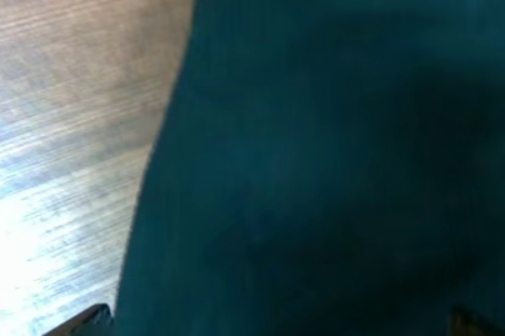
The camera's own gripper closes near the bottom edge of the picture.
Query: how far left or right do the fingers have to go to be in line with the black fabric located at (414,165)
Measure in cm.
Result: It comes to 6.2 centimetres right.
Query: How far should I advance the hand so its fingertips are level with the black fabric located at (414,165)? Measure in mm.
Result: Estimated 105 millimetres.
